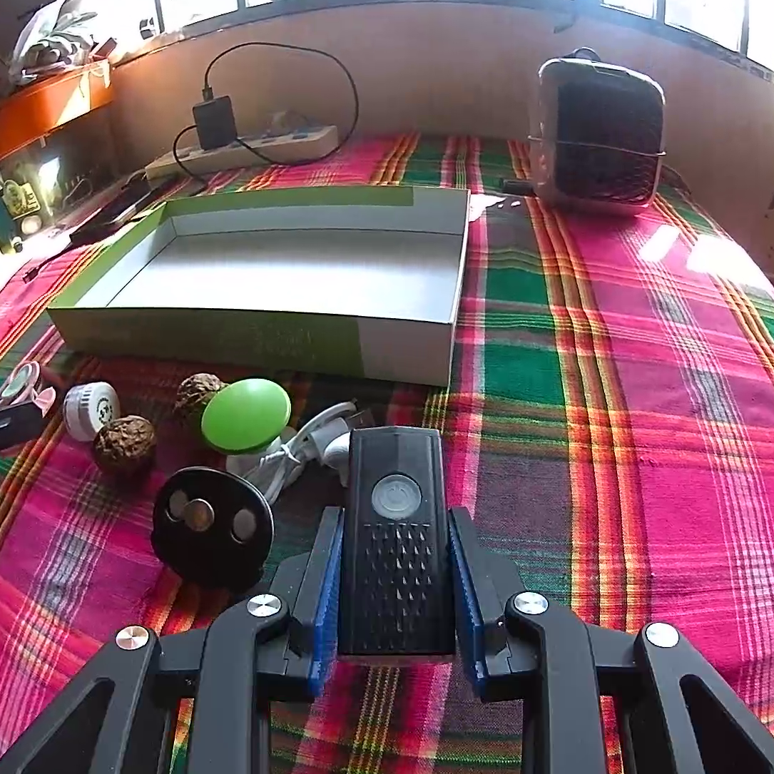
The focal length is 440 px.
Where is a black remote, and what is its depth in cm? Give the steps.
Location: (397, 538)
Endpoints: (343, 541), (449, 541)
Apparent span = 449 - 343 = 106 px
Physical span ≈ 2.5 cm
Depth = focal length · physical span / apparent span = 440 · 2.5 / 106 = 10.4 cm
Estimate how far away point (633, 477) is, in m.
0.156
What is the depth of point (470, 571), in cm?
8.5
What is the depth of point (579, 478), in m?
0.158
